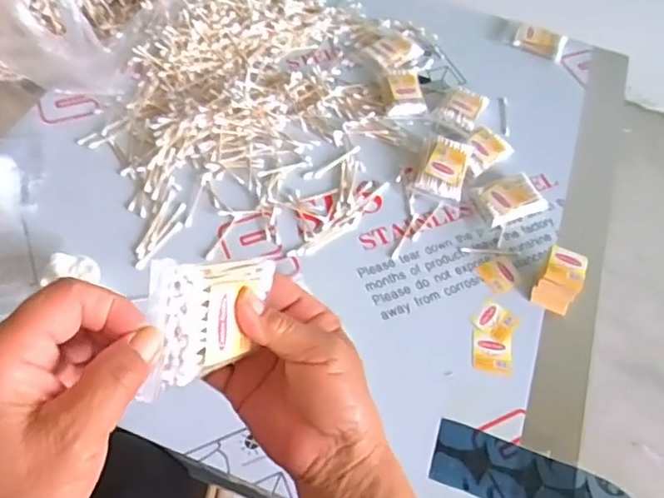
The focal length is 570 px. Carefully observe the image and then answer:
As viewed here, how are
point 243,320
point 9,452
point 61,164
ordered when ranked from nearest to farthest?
point 9,452, point 243,320, point 61,164

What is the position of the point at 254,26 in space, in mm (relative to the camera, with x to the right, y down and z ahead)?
(-111, -317, 815)

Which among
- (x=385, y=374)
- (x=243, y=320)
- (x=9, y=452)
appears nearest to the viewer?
(x=9, y=452)

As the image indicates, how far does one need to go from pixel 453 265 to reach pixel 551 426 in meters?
0.197

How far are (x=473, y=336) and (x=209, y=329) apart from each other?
0.393m

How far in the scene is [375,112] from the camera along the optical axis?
2.487 feet

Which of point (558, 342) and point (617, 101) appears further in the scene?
point (617, 101)

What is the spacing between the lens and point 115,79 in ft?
2.422

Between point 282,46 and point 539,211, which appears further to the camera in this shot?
point 282,46

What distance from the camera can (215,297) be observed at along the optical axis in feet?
0.921

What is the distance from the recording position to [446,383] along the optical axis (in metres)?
0.572

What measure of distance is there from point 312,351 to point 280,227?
0.367 m

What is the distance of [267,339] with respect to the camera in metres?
0.302

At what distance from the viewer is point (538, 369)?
0.592m

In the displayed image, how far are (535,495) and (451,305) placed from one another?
201 millimetres

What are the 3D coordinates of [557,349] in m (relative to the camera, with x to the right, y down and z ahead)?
(0.236, 0.105, 0.601)

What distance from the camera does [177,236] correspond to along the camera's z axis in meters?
0.637

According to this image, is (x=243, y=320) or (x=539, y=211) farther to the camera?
(x=539, y=211)

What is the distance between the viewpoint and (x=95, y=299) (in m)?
0.245

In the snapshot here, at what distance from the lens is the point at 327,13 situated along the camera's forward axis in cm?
85.9

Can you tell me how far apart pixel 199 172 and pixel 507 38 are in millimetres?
512

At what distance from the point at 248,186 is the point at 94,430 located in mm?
484

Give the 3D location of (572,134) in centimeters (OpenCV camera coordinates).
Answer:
(32.5, -15.5, 77.6)
